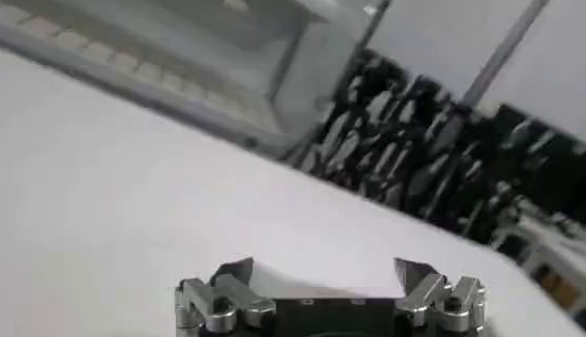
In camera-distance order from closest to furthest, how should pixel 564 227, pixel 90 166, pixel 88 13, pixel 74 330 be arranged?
1. pixel 74 330
2. pixel 90 166
3. pixel 88 13
4. pixel 564 227

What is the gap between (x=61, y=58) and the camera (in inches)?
31.24

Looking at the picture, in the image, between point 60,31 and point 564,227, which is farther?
point 564,227

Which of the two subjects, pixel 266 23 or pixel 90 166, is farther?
pixel 266 23

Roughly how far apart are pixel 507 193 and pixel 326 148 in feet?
2.79

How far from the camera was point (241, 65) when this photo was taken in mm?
1262

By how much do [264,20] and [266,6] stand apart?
44 millimetres

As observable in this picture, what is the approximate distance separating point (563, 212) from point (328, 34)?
159.3 cm

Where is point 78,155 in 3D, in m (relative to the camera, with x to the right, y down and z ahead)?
(-0.226, -0.014, 0.377)

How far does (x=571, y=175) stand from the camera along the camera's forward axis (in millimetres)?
1497

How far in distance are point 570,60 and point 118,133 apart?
2.32 m

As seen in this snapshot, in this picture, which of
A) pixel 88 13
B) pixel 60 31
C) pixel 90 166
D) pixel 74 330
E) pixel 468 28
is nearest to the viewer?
pixel 74 330

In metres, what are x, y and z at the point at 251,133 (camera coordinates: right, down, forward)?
(-0.112, -0.095, 0.979)

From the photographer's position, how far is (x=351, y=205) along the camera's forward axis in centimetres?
63.2

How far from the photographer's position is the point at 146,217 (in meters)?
0.35

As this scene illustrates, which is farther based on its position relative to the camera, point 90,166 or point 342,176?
point 342,176

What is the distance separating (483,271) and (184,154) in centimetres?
59.9

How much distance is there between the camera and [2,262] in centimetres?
23.8

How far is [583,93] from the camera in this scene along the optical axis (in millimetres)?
2009

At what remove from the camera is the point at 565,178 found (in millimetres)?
1518

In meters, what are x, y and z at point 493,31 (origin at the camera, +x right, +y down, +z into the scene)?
(0.998, -0.679, 1.724)

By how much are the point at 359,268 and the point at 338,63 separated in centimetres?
62.3

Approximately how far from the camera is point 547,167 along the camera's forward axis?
5.236 feet
